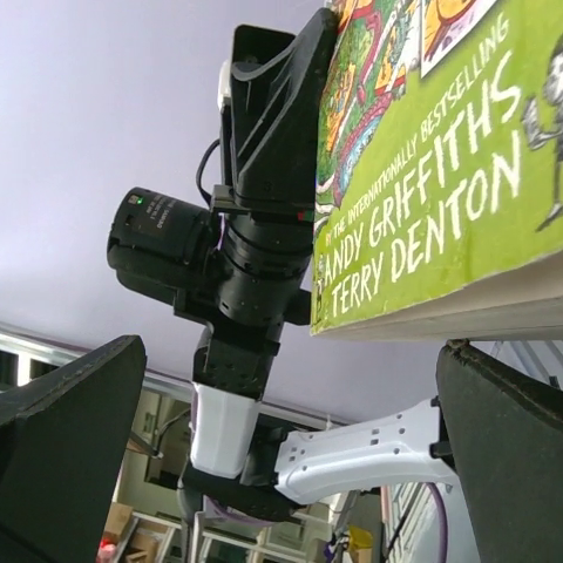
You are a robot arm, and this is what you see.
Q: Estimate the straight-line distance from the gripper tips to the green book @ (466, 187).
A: 8.6 cm.
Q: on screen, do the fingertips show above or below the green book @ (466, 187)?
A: Below.
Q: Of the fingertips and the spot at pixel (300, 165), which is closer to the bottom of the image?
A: The fingertips.
